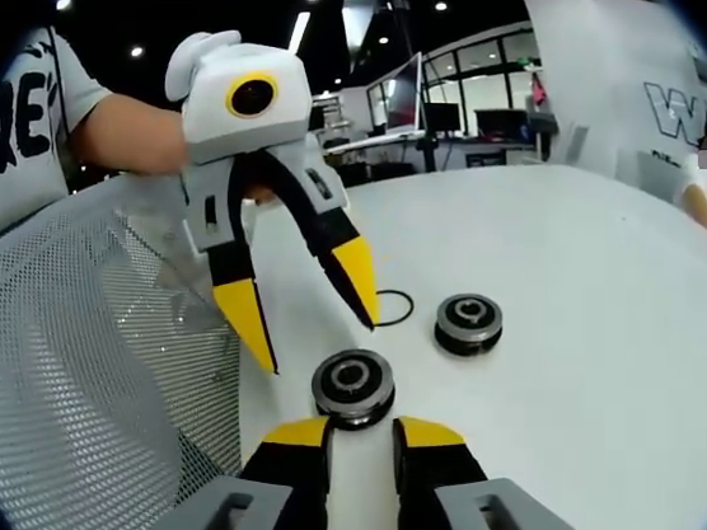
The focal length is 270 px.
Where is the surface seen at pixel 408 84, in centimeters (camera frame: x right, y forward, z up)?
(15.3, 64.4, 52.9)

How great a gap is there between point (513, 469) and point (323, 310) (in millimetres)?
170

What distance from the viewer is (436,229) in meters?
0.310

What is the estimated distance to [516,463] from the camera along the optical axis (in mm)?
78

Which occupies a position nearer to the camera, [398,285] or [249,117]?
[249,117]

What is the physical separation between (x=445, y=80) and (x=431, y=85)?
25.7 cm

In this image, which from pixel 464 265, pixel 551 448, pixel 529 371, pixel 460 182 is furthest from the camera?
pixel 460 182

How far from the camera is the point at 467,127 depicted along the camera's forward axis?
9.858ft

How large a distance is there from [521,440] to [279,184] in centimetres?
19.8

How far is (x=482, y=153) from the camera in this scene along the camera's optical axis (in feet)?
5.624

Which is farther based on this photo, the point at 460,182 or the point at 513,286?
the point at 460,182

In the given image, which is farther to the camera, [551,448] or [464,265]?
[464,265]

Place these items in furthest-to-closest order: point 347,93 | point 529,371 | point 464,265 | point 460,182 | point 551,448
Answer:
point 347,93
point 460,182
point 464,265
point 529,371
point 551,448

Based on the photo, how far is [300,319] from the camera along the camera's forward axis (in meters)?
0.204

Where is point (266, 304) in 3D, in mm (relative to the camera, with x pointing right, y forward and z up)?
(-79, 232, -35)

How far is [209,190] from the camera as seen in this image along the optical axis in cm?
13.5

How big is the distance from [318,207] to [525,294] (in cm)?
16.4

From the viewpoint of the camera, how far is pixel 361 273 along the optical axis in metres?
0.145

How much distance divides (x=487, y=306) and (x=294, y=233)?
0.305 m

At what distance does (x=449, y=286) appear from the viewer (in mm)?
205

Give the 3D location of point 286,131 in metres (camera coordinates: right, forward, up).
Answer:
(-0.040, 0.145, 0.081)

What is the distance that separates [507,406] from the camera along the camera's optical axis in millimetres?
106

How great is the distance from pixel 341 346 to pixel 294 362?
33mm
